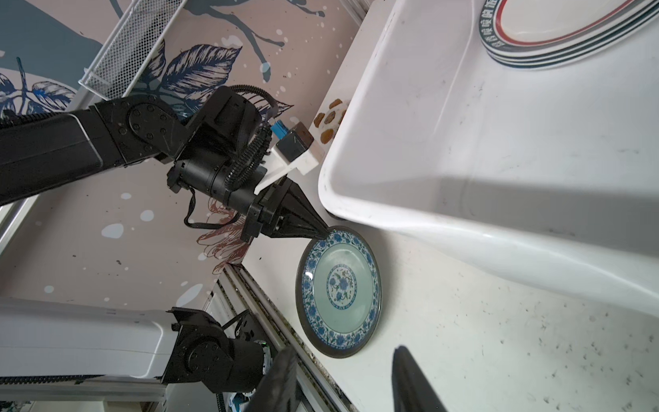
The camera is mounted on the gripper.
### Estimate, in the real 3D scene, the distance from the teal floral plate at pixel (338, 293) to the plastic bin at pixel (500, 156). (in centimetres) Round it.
25 centimetres

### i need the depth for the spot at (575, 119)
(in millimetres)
239 millimetres

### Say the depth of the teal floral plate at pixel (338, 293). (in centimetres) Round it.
36 centimetres

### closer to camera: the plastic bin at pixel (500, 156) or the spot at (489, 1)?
the plastic bin at pixel (500, 156)

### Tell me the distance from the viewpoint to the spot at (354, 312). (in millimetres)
337 millimetres

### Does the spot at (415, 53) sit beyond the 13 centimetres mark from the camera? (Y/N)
Y

